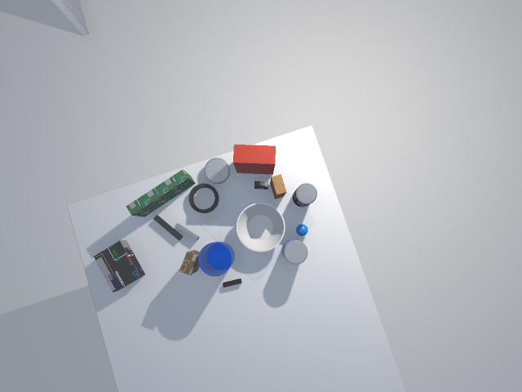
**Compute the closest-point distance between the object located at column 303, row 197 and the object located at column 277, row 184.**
3.0cm

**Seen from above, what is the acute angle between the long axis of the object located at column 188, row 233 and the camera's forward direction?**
58 degrees

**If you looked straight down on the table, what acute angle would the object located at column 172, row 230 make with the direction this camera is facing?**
51 degrees

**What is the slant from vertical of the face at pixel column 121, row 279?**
90 degrees

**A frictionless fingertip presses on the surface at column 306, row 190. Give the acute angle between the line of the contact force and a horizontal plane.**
90 degrees

